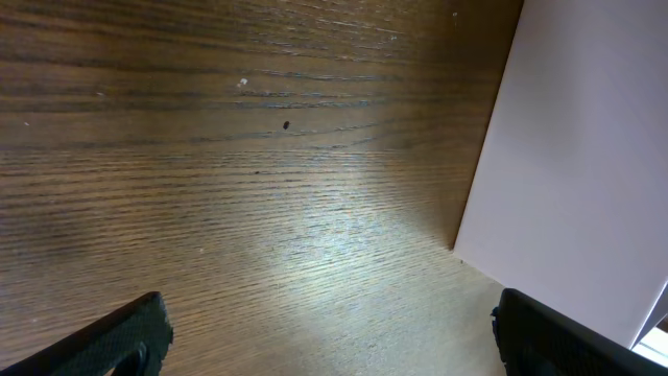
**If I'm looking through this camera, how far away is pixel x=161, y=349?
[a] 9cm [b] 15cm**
a

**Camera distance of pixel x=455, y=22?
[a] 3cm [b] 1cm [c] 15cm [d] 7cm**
c

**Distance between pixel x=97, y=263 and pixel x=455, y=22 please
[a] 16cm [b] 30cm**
a

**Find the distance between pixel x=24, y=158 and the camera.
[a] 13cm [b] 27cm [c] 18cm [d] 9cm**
d

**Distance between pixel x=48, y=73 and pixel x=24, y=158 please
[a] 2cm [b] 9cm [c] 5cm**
a

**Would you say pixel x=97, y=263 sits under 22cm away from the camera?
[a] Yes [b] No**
a

